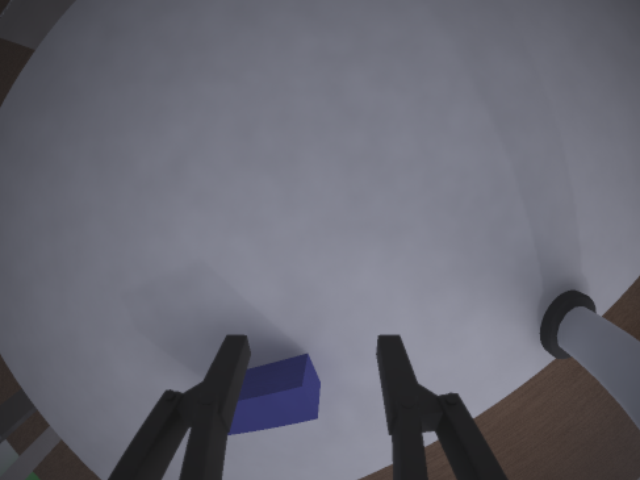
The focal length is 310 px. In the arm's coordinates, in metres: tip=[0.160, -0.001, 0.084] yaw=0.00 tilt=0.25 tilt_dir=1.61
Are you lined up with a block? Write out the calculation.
Block: pixel (277, 396)
Where the gripper would land: (326, 261)
Gap right in the picture ≈ -0.045 m
Gap up in the picture ≈ -0.114 m
Picture right, in the arm's axes = (cos(yaw), sin(yaw)) = (cos(0.00), sin(0.00)) = (1.000, 0.000)
Picture up, in the arm's axes = (-sin(yaw), cos(yaw)) = (0.000, 1.000)
Move = gap right × picture right + gap up × picture up = -0.045 × (1.000, 0.000) + (-0.114) × (0.000, 1.000) = (-0.045, -0.114) m
Goal = tip + move = (0.160, -0.001) + (-0.045, -0.114) = (0.115, -0.115) m
Length of the move = √((-0.045)² + (-0.114)²) = 0.123 m
Lined up (within 0.02 m)? 0.123 ≥ 0.02, so no
